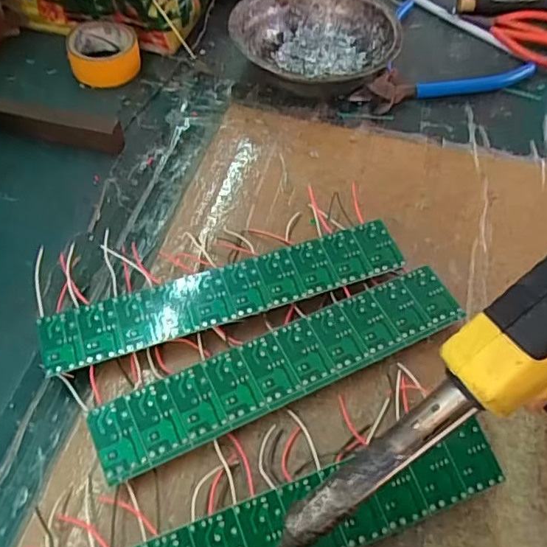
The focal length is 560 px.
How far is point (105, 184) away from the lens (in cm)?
37.7

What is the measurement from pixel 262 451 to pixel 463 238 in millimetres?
189

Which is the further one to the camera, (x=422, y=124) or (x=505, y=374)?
(x=422, y=124)

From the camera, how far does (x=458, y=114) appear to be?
43.7cm

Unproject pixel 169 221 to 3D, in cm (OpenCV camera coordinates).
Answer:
(-6.7, -3.3, 36.0)

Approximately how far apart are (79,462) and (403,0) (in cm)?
47.2

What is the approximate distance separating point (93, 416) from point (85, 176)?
18.2 centimetres

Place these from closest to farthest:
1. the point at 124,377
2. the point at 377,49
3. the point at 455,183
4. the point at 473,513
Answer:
the point at 473,513, the point at 124,377, the point at 455,183, the point at 377,49

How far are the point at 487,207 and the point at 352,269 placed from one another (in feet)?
0.397

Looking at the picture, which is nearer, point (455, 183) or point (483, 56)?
point (455, 183)

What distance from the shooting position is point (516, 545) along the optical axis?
0.257 metres

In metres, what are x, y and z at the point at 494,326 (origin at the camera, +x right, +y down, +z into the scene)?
(0.076, 0.018, 0.193)

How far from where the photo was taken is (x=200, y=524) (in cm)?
24.0

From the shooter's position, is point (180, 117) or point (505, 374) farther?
point (180, 117)

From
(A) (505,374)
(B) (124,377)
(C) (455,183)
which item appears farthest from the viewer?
(C) (455,183)

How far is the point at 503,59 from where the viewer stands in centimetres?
48.3

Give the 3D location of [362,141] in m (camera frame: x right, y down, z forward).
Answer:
(0.064, -0.096, 0.408)

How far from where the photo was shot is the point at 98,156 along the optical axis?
395mm

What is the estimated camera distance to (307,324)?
303mm

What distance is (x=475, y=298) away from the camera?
335mm

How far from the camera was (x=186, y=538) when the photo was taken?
23.7cm

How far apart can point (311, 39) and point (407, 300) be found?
0.844ft

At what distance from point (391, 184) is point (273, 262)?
116 mm
